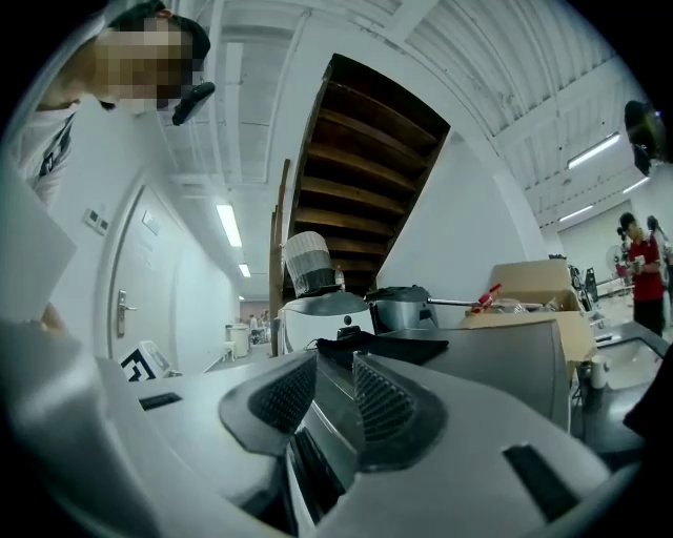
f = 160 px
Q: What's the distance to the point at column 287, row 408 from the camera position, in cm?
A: Approximately 7.2 cm.
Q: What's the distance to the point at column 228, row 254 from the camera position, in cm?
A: Approximately 333.2 cm.
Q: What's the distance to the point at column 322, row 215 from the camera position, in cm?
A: Approximately 144.7 cm.
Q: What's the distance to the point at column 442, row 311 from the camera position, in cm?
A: Approximately 124.0 cm.
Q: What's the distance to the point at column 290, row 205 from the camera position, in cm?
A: Approximately 126.9 cm.
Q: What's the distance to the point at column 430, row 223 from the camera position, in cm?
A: Approximately 147.7 cm.
